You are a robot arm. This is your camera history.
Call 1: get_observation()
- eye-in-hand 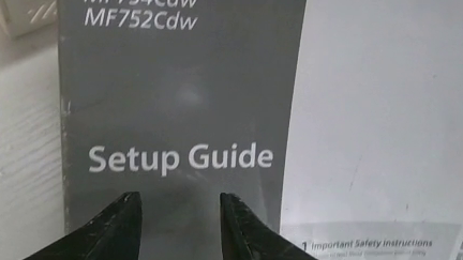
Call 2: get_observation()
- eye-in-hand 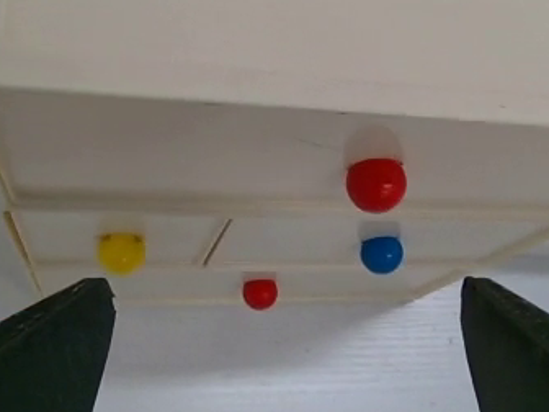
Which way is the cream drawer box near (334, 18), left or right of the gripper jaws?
Right, no doubt.
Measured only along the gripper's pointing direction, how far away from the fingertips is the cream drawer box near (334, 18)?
Around 66 mm to go.
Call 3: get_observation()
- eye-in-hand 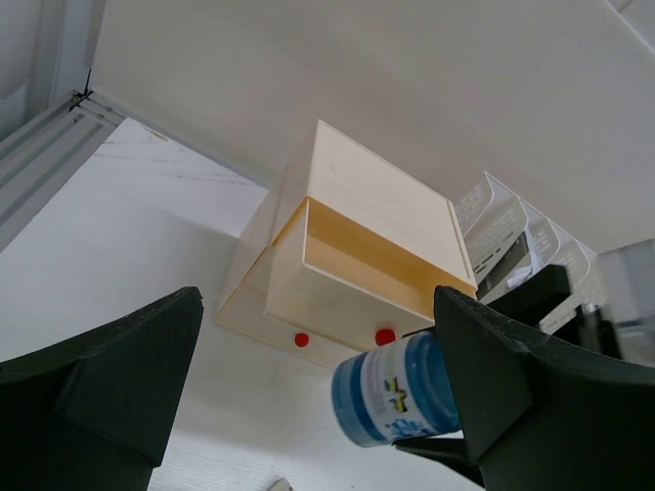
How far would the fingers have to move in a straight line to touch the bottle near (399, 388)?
Roughly 122 mm.
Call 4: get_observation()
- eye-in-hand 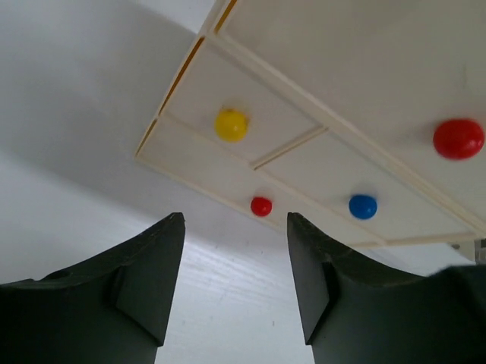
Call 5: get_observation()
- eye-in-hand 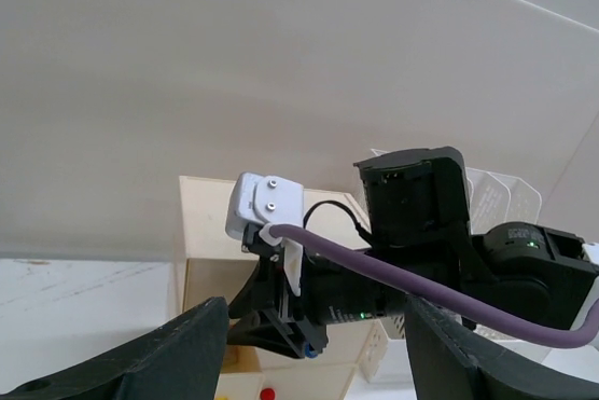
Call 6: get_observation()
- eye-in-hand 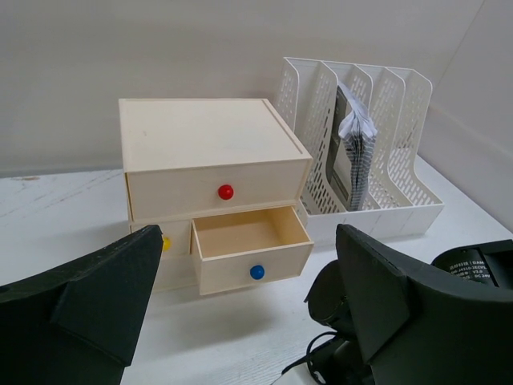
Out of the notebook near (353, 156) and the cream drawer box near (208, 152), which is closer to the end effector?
Nearer: the cream drawer box
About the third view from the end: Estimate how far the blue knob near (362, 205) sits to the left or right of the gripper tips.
It comes to 88 mm to the right.
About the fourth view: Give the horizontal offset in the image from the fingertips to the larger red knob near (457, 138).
Maybe 98 mm to the right.
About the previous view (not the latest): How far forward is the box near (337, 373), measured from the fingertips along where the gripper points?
145 mm.
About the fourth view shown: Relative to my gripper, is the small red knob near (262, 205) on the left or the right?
Right, I think.
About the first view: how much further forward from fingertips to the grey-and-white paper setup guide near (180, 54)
38 mm.
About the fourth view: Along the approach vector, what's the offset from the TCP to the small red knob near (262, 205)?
67 mm forward.
